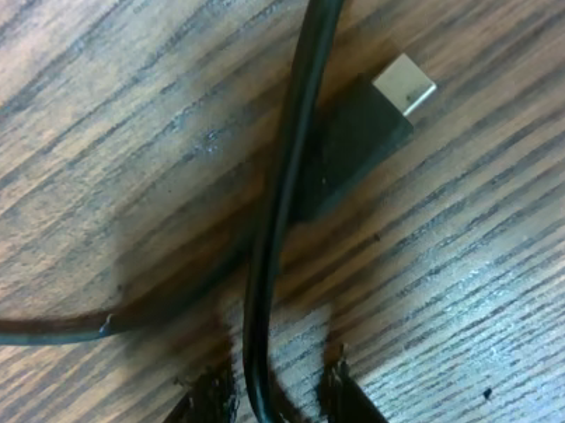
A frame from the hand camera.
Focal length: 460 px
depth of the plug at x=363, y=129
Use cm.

7.3 centimeters

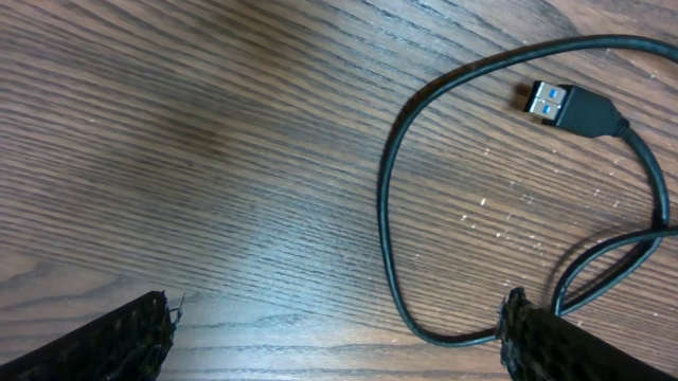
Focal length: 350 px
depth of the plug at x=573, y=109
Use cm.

12.7 centimeters

